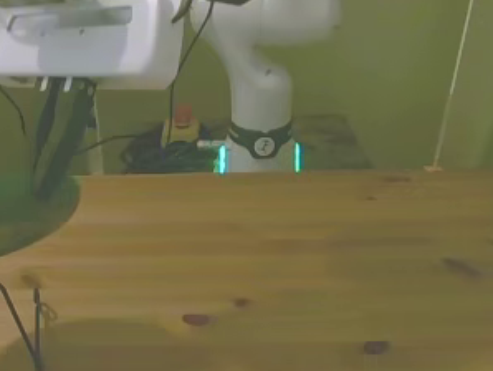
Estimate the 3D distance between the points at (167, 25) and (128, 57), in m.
0.04
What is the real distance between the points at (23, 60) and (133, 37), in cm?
11.4
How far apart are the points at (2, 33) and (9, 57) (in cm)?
2.7
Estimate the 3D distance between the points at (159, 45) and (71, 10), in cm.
10.3
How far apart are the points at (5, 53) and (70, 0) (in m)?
0.07
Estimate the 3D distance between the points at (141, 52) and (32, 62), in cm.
11.4
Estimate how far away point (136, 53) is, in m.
0.47
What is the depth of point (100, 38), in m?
0.49
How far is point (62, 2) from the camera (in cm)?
52.5
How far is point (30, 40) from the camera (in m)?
0.53
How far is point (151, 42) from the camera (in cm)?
46.0
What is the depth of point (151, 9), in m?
0.47
